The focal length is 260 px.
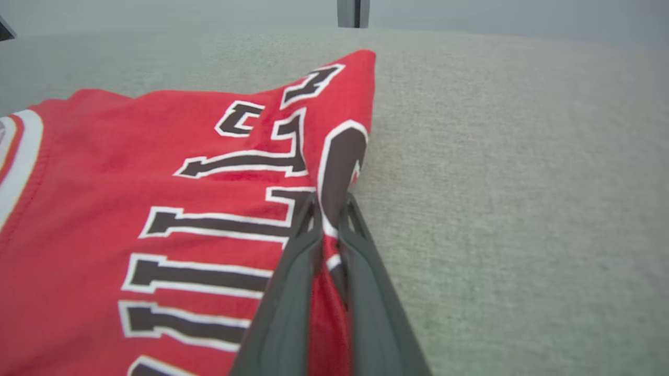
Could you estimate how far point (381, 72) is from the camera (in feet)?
0.629

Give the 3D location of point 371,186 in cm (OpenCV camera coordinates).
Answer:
(1.9, 0.1, 12.6)

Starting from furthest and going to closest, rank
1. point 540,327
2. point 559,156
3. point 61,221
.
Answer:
point 559,156
point 61,221
point 540,327

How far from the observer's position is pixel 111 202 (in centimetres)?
11.5

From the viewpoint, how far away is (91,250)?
0.106 m

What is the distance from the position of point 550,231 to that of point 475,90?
4.23 inches

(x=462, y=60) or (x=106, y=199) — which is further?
(x=462, y=60)

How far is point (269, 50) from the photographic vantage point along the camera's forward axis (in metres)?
0.227

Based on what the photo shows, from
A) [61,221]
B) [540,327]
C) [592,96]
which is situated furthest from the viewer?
[592,96]

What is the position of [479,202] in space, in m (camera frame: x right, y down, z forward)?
(0.068, 0.009, 0.119)

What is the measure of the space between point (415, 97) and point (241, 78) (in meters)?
0.130

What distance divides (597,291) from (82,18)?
1.016 meters

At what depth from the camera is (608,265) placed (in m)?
0.100

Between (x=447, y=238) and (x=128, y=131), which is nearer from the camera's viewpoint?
(x=447, y=238)

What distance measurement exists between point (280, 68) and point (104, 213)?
0.151m

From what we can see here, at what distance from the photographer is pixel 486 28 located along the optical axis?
469 millimetres

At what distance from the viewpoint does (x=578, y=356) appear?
8.3 centimetres

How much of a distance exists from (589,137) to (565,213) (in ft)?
0.220

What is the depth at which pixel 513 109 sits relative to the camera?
0.161 metres

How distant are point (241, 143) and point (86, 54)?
0.843 ft

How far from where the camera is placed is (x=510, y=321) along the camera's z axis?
0.090m

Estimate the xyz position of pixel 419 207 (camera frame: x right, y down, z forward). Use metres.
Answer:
(0.040, 0.011, 0.118)

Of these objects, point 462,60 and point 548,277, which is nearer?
point 548,277
